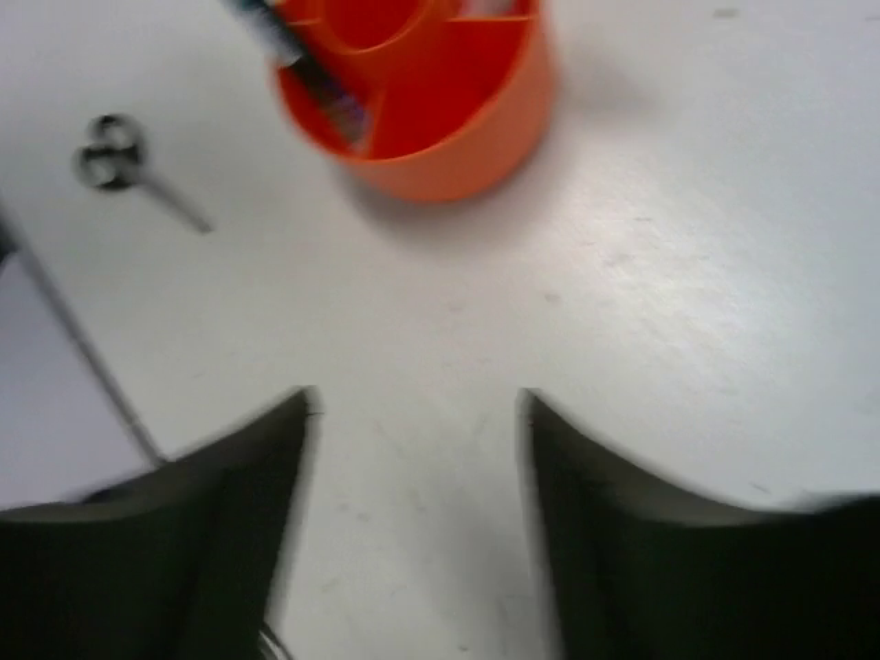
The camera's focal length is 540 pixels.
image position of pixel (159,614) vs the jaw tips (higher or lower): lower
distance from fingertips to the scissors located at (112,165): 43 cm
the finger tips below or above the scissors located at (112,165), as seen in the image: below
